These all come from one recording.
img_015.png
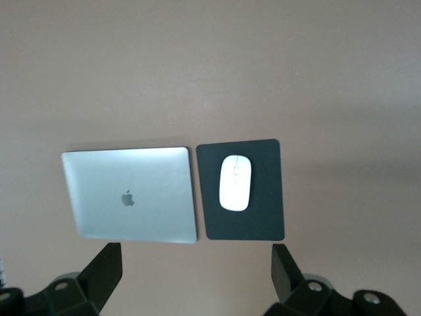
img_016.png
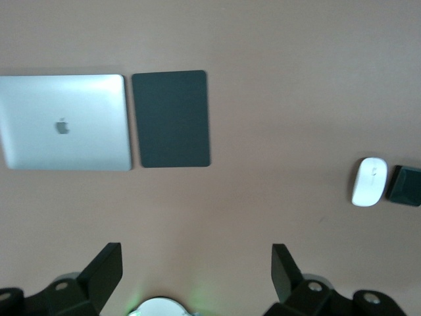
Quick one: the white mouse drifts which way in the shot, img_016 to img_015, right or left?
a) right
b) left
b
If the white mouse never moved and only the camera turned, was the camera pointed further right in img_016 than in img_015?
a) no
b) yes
a
